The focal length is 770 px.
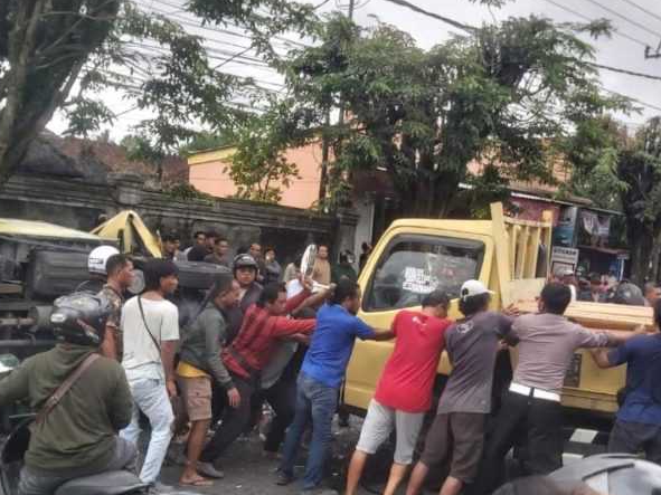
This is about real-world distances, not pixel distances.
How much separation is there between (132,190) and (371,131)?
433cm

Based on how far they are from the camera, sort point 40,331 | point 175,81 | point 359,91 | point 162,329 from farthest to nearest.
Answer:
point 359,91
point 175,81
point 40,331
point 162,329

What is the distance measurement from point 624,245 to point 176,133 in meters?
15.1

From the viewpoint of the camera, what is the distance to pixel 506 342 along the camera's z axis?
5104 millimetres

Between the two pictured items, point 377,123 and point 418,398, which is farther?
point 377,123

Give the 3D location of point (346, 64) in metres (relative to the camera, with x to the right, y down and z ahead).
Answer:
(0.30, -3.37, 14.17)

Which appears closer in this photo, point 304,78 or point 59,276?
point 59,276

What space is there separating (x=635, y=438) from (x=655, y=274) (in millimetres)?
18117

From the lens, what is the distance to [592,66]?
14.2 m

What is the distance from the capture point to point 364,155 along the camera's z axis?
45.1 ft

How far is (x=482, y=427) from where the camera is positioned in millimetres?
4982

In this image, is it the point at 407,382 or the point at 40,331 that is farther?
the point at 40,331

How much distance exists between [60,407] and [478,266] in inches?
133

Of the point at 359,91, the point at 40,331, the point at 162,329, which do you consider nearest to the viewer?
the point at 162,329

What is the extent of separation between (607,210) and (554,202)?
4.88 feet

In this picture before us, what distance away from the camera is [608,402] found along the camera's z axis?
201 inches

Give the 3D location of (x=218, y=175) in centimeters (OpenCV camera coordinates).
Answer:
(-345, -222, 2419)

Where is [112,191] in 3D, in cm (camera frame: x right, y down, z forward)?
(-369, -95, 1332)

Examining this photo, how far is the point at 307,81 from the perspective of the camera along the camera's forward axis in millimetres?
14104

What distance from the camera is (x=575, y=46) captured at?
543 inches

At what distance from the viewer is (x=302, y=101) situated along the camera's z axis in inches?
562

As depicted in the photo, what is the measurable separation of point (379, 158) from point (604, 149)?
4.80 m

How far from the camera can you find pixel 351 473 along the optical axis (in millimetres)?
5320
